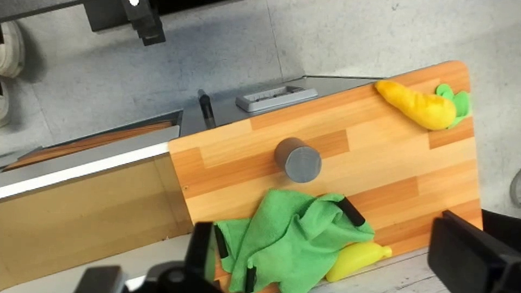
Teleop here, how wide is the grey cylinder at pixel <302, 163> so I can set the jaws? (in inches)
1.7
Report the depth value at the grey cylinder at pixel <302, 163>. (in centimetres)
46.2
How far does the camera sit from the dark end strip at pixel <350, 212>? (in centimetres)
51.4
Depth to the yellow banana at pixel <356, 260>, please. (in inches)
21.2
